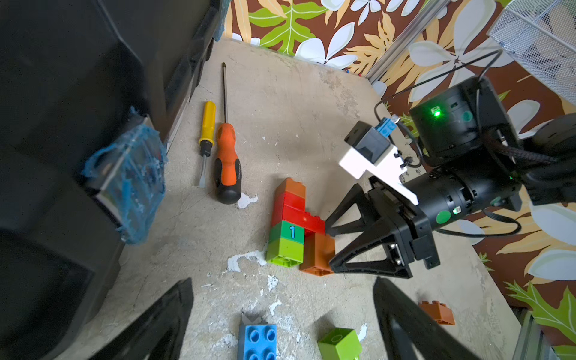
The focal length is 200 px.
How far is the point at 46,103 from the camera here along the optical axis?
0.188ft

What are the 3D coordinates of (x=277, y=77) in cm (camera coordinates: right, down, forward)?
(-1.8, -19.6, 42.9)

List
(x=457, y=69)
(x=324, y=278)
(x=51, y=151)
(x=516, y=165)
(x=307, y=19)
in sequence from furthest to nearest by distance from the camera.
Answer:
(x=457, y=69), (x=307, y=19), (x=324, y=278), (x=516, y=165), (x=51, y=151)

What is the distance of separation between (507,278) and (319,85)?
25.79 inches

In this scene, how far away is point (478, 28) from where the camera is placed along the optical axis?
1.675 feet

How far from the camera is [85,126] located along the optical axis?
0.236 feet

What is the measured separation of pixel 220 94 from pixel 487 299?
653mm

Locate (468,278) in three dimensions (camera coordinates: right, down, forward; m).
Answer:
(0.384, 0.201, 0.425)

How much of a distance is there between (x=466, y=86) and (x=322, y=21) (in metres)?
0.43

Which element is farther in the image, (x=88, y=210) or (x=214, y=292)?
(x=214, y=292)

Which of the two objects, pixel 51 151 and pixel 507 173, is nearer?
pixel 51 151

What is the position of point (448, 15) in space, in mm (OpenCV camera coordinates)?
(450, -418, 558)

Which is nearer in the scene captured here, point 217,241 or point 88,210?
point 88,210

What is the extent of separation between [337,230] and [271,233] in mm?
93

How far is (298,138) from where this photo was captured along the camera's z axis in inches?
14.57

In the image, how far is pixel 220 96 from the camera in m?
0.33

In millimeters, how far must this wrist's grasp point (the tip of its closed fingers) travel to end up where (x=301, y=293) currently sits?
169

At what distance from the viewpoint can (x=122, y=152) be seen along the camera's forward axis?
88mm

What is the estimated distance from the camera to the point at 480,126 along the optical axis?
0.19 meters

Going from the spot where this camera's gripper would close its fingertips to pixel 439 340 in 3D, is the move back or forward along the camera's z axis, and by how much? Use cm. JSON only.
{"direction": "back", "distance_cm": 3.4}

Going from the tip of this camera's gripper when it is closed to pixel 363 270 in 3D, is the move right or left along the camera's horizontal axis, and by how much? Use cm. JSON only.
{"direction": "right", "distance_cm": 8.5}

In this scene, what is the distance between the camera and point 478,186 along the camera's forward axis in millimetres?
201

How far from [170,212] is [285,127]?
0.747ft

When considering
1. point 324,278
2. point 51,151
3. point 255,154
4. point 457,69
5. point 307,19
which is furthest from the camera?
point 457,69

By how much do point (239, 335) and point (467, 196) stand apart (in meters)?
0.26

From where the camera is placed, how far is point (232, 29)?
43.8cm

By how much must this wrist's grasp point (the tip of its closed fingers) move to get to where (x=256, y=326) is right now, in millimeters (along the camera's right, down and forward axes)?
(-28, 81, 93)
